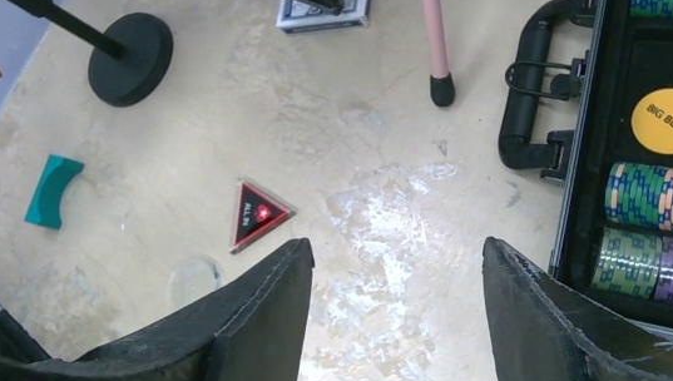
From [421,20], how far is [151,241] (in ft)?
1.08

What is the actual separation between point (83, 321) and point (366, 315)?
30.3 centimetres

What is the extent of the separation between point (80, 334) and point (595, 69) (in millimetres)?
520

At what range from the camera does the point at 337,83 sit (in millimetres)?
497

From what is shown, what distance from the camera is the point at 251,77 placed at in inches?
21.50

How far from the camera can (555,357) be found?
0.253 ft

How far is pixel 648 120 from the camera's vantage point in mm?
353

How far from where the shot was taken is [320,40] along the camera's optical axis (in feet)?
1.70

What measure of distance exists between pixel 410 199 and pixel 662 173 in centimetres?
18.6

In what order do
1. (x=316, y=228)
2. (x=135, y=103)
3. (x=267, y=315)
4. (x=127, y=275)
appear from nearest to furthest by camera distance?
(x=267, y=315)
(x=316, y=228)
(x=127, y=275)
(x=135, y=103)

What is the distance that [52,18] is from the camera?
0.54 meters

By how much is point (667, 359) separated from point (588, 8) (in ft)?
1.18

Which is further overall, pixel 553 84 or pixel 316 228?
pixel 316 228

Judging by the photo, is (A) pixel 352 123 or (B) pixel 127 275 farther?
(B) pixel 127 275

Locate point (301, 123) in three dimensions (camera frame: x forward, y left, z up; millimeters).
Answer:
(503, 31, 61)

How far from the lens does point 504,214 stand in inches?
15.59

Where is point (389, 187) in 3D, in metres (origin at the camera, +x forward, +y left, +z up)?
(0.446, -0.044, 0.003)

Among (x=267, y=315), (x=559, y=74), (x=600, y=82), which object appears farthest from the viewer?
(x=559, y=74)

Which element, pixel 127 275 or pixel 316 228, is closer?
pixel 316 228

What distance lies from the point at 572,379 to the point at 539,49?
37.0 cm

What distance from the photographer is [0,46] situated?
741 millimetres

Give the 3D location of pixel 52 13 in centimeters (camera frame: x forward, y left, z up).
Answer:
(53.7, 26.5, 16.6)

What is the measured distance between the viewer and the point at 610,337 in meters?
0.08
